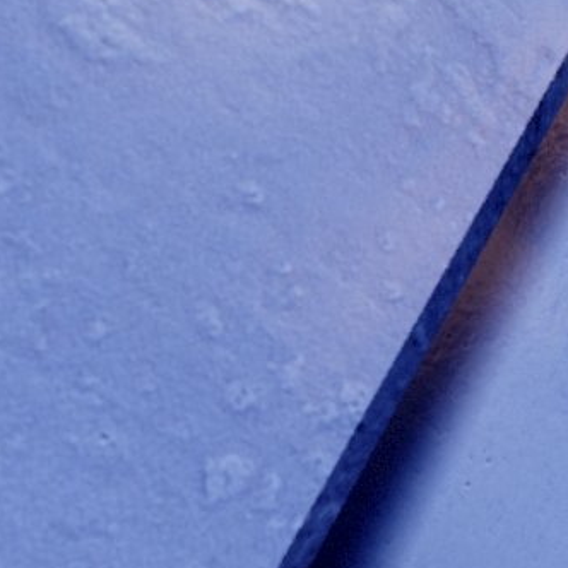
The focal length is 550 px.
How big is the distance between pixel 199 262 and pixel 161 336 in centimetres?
6

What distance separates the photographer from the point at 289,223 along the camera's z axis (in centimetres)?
45

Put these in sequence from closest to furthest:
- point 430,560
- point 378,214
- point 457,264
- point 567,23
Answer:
1. point 378,214
2. point 457,264
3. point 567,23
4. point 430,560

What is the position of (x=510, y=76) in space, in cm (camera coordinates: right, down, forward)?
(22, -20, 57)

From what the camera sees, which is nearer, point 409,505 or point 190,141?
point 190,141

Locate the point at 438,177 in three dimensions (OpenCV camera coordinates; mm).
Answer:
(140, -95, 516)

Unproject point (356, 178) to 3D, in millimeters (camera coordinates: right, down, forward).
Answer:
(62, -88, 485)

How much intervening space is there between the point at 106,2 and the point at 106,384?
0.29 meters

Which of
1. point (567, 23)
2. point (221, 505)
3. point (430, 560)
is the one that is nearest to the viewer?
point (221, 505)

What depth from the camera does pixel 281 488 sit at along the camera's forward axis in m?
0.41

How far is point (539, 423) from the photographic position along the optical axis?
1126mm

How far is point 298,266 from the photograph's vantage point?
1.48ft

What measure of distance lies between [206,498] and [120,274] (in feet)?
0.58

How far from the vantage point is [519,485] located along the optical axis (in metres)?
1.08

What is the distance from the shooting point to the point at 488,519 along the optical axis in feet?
3.42

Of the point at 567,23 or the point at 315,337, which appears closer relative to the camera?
the point at 315,337

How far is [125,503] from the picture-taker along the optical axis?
0.37m

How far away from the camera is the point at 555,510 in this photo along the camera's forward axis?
1101mm

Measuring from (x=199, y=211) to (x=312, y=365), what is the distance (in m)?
0.15

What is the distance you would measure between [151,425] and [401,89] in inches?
14.4

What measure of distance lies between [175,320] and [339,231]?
159 mm

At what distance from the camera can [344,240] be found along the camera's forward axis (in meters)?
0.47

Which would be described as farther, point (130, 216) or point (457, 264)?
point (457, 264)
